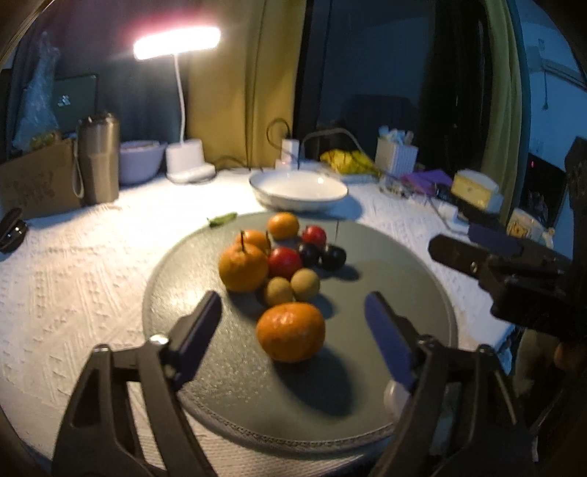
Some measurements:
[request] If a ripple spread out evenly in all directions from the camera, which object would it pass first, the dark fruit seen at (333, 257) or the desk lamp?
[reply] the dark fruit
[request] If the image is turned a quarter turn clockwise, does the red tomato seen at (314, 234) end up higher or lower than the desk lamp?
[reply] lower
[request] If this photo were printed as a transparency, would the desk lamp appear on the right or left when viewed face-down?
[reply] right
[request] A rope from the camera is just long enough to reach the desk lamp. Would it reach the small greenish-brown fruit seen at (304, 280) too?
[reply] yes
